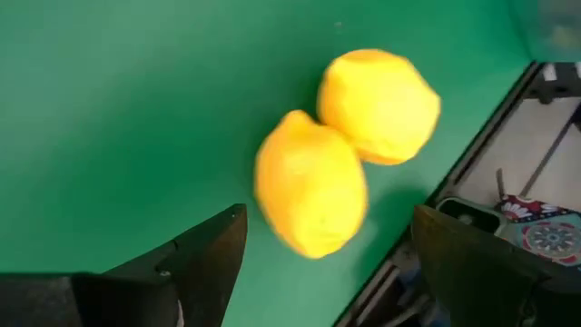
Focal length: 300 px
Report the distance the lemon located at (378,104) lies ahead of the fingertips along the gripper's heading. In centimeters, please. 3.8 centimeters
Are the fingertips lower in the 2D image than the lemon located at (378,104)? yes
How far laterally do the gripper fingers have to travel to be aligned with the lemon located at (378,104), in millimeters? 28 millimeters to the right
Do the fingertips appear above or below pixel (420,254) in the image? above
